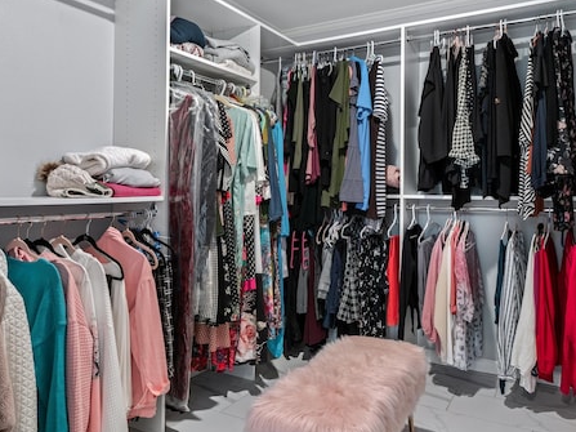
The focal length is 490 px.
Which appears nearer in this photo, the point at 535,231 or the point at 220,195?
the point at 220,195

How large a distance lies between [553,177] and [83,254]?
232cm

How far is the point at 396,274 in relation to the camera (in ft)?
10.4

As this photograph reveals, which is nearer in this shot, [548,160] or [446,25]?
[548,160]

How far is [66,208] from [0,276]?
2.89 feet

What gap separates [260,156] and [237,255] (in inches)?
22.4

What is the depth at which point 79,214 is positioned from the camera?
232 centimetres

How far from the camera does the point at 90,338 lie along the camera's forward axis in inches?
70.5

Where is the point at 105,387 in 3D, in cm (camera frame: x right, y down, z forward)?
(-68, 64, 186)

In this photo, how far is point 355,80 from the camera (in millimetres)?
3083

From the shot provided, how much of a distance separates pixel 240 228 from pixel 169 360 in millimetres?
747

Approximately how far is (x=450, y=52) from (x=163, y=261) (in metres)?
2.13

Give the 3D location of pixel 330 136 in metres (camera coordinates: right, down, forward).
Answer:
(0.27, -0.52, 3.19)

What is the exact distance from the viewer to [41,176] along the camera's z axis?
2182mm

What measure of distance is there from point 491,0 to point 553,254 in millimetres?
1672

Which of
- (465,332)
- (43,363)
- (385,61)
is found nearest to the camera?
(43,363)

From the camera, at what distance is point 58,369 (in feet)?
5.49

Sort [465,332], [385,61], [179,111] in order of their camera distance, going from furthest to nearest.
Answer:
[385,61] → [465,332] → [179,111]

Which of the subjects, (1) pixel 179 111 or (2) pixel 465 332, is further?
(2) pixel 465 332

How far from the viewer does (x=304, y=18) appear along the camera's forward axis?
3.61 m

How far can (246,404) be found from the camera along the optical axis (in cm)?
283

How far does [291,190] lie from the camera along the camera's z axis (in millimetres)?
3371

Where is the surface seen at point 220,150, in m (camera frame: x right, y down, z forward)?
(-0.34, -0.34, 2.51)
